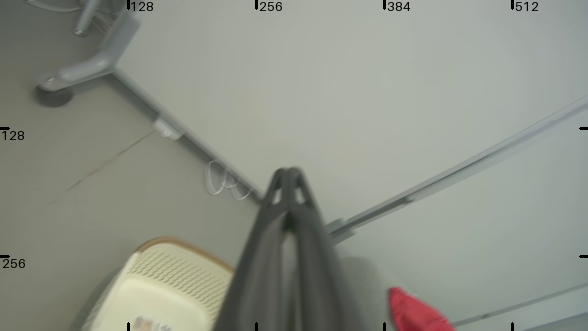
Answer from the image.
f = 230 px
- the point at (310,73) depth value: 62.5 cm
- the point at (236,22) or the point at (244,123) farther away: the point at (244,123)
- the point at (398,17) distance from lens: 54.5 cm
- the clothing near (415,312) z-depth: 53.1 cm
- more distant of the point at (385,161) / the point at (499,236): the point at (499,236)
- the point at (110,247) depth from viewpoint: 46.2 cm
